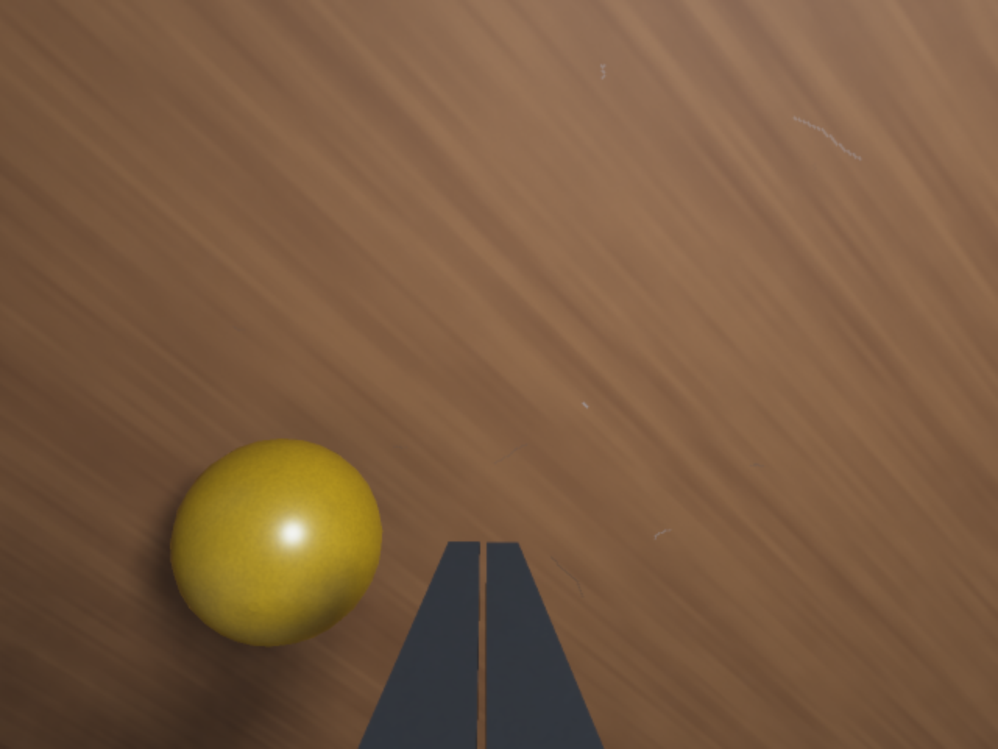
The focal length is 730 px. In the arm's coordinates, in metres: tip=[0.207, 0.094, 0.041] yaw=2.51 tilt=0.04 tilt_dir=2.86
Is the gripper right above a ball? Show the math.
Ball: at (276, 542)
Going straight down, the gripper lands at: (473, 363)
Gap right in the image: about -0.037 m
Gap up in the image: about -0.020 m
Image right, in the arm's axes = (cos(yaw), sin(yaw)) = (cos(2.51), sin(2.51)) = (-0.807, 0.590)
Image up, in the arm's axes = (-sin(yaw), cos(yaw)) = (-0.590, -0.807)
Move = gap right * image right + gap up * image up = -0.037 * (-0.807, 0.590) + (-0.020) * (-0.590, -0.807) = (0.042, -0.006) m
Target = tip + move = (0.207, 0.094) + (0.042, -0.006) = (0.249, 0.088) m
Length of the move = sqrt(0.042^2 + (-0.006)^2) = 0.042 m
Lined up (within 0.02 m)? 0.042 >= 0.02, so no
